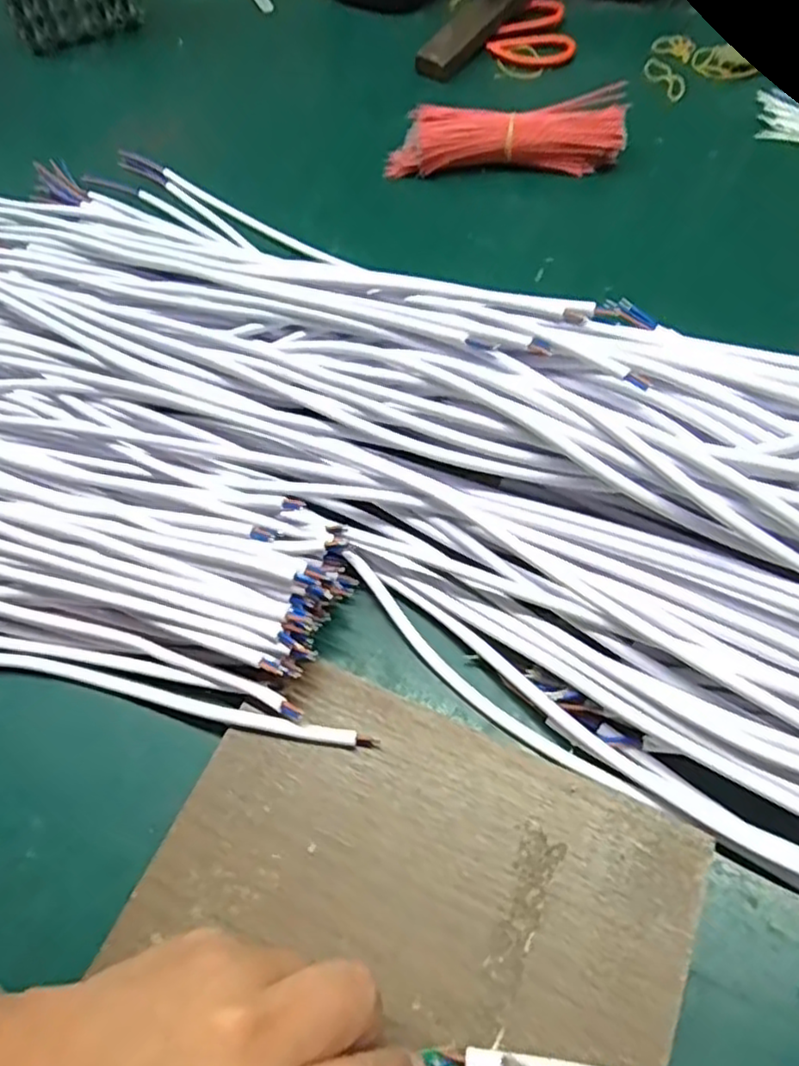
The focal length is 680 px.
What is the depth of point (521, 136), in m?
0.471
